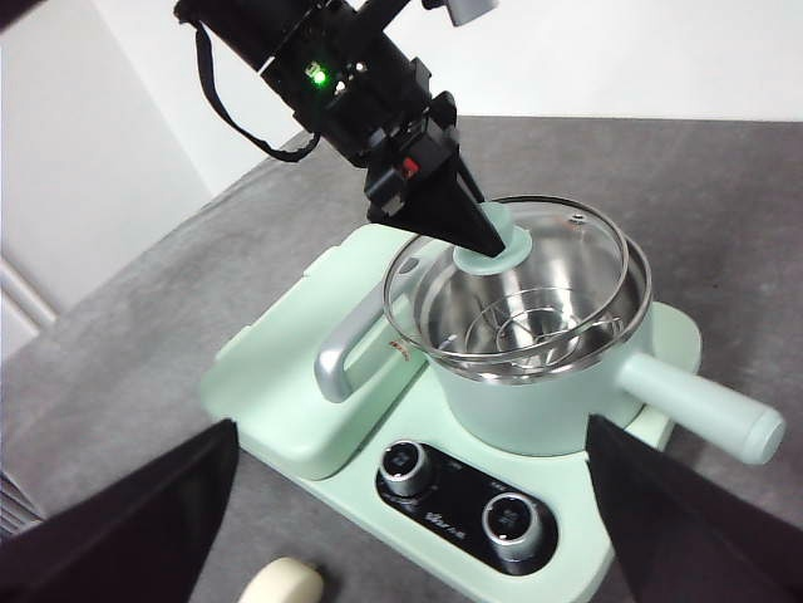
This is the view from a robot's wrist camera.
With respect to the gripper tips, the lateral displacement of the long handle at (737, 423) is 162 mm right.
To be level with the long handle at (737, 423), the gripper must still advance 138 mm.
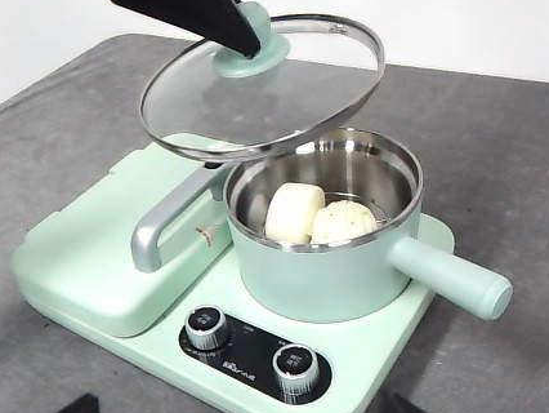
With respect to the gripper tips, the lateral displacement of the smooth rounded cream-white block bun at (295, 203) is 49 mm right.
To be level with the smooth rounded cream-white block bun at (295, 203), the gripper must still advance 357 mm.
